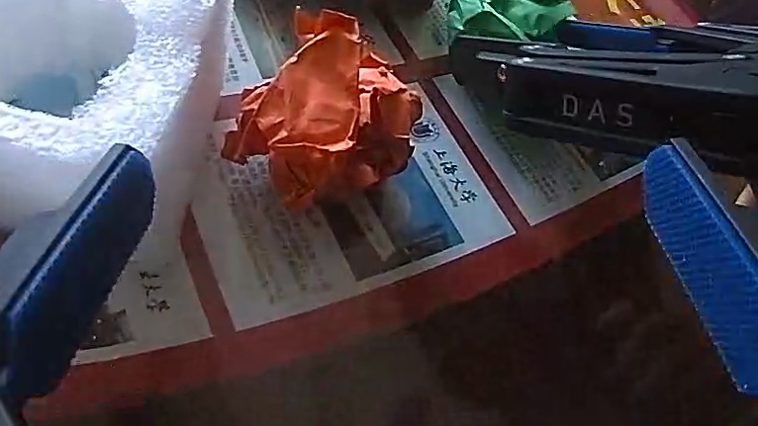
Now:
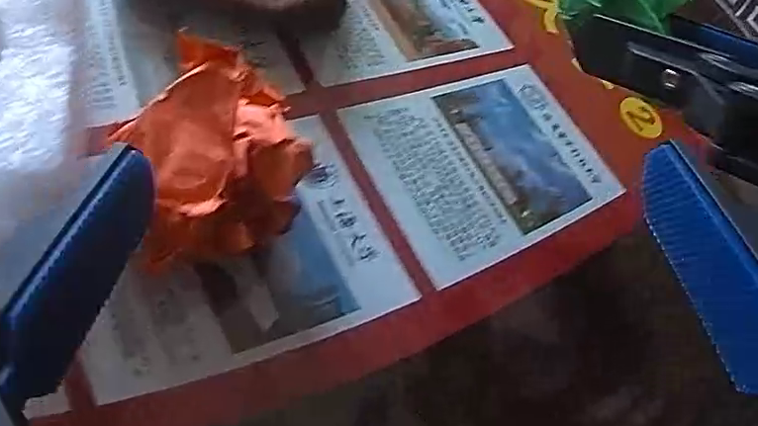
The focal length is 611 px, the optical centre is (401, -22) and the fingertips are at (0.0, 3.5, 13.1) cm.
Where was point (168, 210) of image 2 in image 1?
[311, 149]
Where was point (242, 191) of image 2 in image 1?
[367, 135]
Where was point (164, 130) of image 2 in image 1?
[299, 87]
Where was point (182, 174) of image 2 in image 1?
[317, 122]
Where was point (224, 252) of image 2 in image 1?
[352, 189]
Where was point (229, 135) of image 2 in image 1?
[354, 89]
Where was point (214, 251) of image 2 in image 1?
[345, 187]
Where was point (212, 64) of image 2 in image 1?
[334, 30]
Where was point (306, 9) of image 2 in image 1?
out of view
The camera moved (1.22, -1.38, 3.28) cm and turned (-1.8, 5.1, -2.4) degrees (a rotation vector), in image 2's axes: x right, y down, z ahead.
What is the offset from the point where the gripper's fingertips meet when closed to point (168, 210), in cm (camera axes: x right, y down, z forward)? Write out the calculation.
Same point in image 1: (311, 149)
Lens distortion: too large to triangulate
Depth by eye ≈ 12.4 cm
Right of the camera ≈ -5.3 cm
Down from the camera ≈ 5.3 cm
From the fingertips = (right, down, depth) - fingertips = (-5.3, 5.3, 12.4) - (0.0, 3.5, 13.1) = (-5.3, 1.8, -0.7) cm
Between the fingers? no
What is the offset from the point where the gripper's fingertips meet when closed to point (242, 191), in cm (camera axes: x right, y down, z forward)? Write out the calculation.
Same point in image 1: (367, 135)
Lens distortion: too large to triangulate
Depth by eye ≈ 13.6 cm
Right of the camera ≈ -3.8 cm
Down from the camera ≈ 5.1 cm
From the fingertips = (right, down, depth) - fingertips = (-3.8, 5.1, 13.6) - (0.0, 3.5, 13.1) = (-3.8, 1.6, 0.5) cm
Between the fingers? maybe
